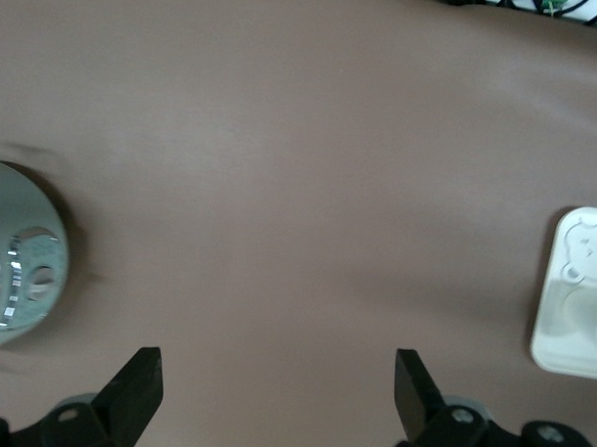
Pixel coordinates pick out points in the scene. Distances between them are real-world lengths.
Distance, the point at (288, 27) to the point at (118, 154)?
28.1cm
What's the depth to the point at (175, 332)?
55.4cm
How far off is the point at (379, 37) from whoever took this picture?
50.2cm
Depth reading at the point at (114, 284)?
55.2cm
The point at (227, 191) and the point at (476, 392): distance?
43.7cm
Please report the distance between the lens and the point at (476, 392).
54.2cm
